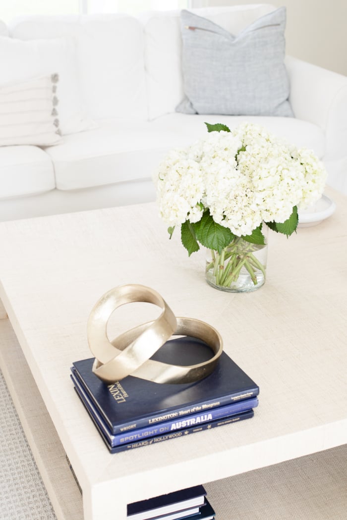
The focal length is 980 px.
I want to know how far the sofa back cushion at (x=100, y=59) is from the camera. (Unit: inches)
The depth is 156.4 inches.
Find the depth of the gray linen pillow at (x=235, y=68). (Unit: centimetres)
Around 398.7 centimetres.
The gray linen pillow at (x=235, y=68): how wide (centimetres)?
I'd estimate 43.8 centimetres.
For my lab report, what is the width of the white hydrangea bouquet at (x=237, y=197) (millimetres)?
356 millimetres
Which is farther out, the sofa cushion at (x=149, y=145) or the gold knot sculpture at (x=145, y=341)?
The sofa cushion is the farther one.
